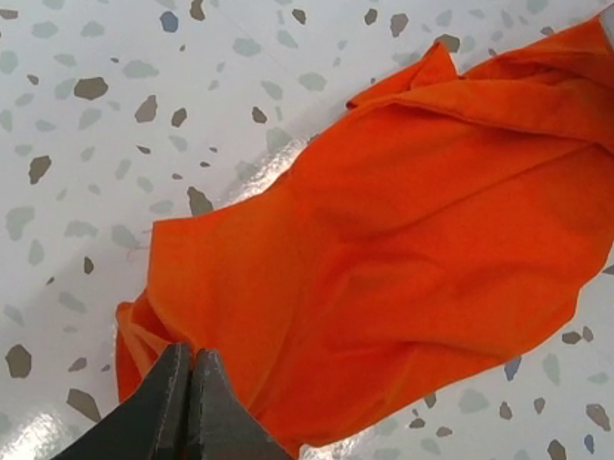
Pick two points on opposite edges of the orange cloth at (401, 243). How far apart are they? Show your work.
Actual size ~ 17.2 cm
Endpoints: (329, 129), (482, 370)
Size in pixels = sqrt((482 - 329)**2 + (370 - 129)**2) = 285 px
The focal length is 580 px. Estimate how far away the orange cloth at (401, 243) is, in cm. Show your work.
Distance = focal length * actual size / size in pixels = 580 * 17.2 / 285 = 35.0 cm
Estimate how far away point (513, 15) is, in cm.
42.5
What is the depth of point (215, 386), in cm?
11.2
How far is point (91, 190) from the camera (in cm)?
35.3
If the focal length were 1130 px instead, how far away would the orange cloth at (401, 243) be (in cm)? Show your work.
Distance = focal length * actual size / size in pixels = 1130 * 17.2 / 285 = 68.2 cm
